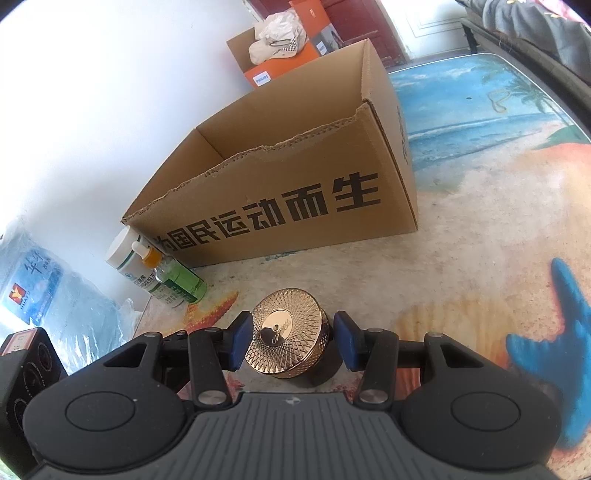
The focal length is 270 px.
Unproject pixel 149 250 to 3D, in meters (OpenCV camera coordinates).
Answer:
(-0.143, -0.001, 0.250)

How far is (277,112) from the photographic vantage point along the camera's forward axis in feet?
1.146

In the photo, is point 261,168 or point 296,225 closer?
point 261,168

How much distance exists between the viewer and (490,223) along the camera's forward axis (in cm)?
16.0

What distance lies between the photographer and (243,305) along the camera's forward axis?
0.249 metres

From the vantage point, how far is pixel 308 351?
12.7 cm

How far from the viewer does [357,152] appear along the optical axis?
0.148 meters

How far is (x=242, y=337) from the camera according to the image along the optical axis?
0.370 feet

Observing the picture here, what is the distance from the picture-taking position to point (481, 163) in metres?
0.194

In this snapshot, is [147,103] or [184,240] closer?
[184,240]

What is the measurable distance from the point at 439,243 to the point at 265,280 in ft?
0.502

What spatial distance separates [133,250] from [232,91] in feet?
4.228

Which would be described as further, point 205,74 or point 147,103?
point 205,74

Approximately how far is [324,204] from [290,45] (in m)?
1.175

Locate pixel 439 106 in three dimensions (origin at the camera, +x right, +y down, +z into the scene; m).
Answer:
(0.183, -0.182, 0.275)

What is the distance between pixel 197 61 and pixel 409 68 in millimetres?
1095

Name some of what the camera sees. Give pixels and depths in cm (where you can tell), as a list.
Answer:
- gold patterned lid (289, 332): 13.8 cm
- plastic-wrapped pack (44, 295)
- small orange-capped dropper bottle (153, 260): 25.2 cm
- white bottle (125, 261): 25.5 cm
- green bottle (182, 284): 27.2 cm

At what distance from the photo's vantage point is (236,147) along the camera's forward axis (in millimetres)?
415
